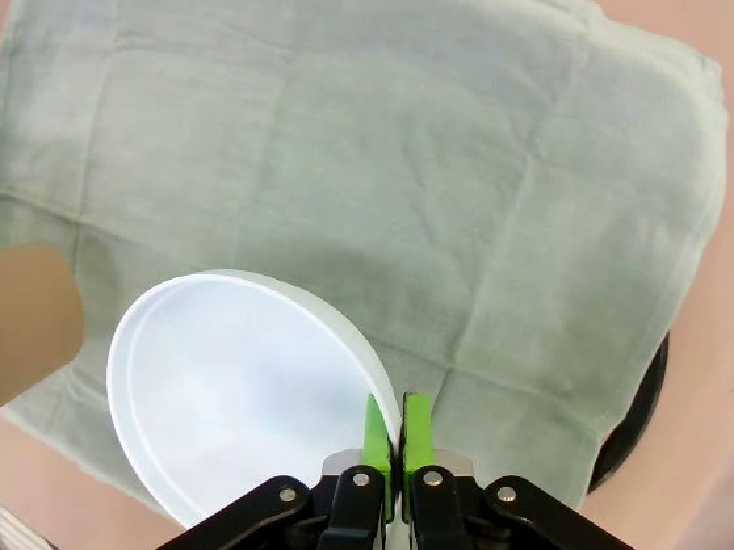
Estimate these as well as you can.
Prompt: Say whether point (322, 260) is located less than 6 inches from the camera that shot this.
Response: no

Prompt: Depth order question: does point (700, 250) come after point (692, 512) going away from the camera?
Response: no

Prompt: Looking at this photo, what's the depth of point (722, 473), in inches? Number only.
Response: 8.0

Prompt: Quick check: how far is point (323, 309) from point (722, 473), in inches? Number only.
Response: 9.8

Prompt: dist point (322, 260) to point (3, 145), in inches? Number only.
Response: 8.9

